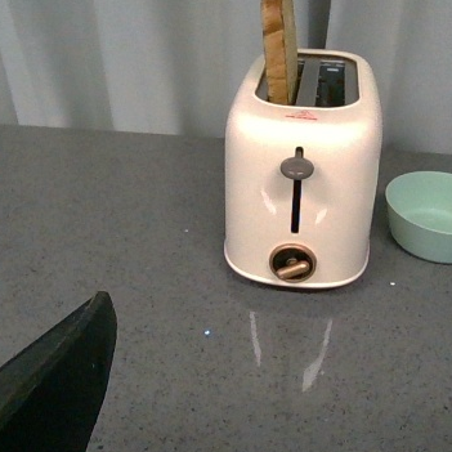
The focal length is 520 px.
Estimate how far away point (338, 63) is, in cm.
53.2
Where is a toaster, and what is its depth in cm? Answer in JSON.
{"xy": [300, 160], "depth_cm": 36.9}
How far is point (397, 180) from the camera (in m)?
0.56
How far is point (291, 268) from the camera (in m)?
0.42
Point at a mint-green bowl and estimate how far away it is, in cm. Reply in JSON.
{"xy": [446, 216], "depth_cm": 57.2}
